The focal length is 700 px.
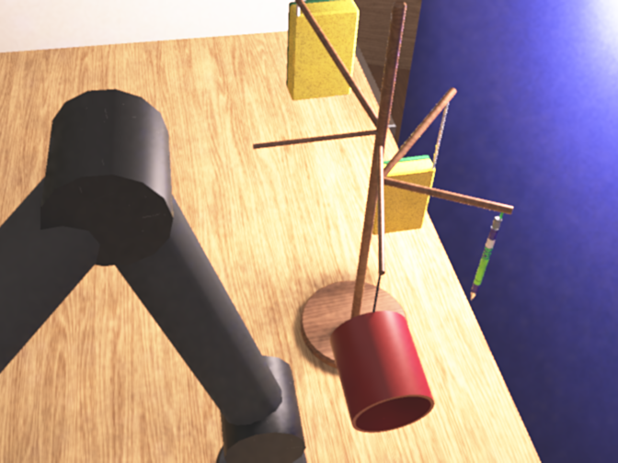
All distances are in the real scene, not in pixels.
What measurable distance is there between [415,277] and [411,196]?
0.480 ft

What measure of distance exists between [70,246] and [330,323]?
51.5cm

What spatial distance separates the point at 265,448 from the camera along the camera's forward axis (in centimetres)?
60.5

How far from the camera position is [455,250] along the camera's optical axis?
1.383 m

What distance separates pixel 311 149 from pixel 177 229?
27.59 inches

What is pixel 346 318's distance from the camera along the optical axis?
0.870 meters

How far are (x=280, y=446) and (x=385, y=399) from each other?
0.125m

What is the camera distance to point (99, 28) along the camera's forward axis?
1.285 m

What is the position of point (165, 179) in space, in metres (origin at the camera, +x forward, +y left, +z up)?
(0.394, 0.081, 0.029)

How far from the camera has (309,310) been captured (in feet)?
2.872

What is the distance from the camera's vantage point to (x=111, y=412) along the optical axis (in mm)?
782

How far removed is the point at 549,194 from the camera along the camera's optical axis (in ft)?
3.294

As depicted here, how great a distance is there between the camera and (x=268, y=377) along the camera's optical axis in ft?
1.913

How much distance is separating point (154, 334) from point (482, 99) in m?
0.678

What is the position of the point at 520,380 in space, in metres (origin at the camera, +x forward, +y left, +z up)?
(1.169, -0.350, -0.248)

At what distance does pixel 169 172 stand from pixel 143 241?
0.044 m

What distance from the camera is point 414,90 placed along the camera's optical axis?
4.952 feet

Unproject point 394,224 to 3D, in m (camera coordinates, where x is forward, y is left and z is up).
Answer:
(0.867, -0.105, 0.008)
